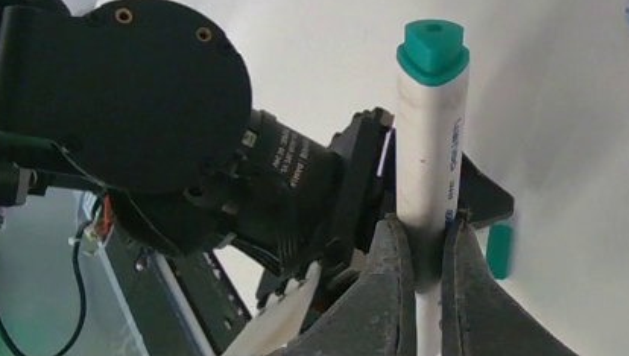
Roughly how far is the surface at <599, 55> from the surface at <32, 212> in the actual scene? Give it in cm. 79.7 centimetres
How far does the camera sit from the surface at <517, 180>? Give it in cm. 35.1 centimetres
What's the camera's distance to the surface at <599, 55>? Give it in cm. 32.2 centimetres
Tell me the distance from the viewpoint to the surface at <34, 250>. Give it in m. 0.902 metres
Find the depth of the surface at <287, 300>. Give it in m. 0.273 metres
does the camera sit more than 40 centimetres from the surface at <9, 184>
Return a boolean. false
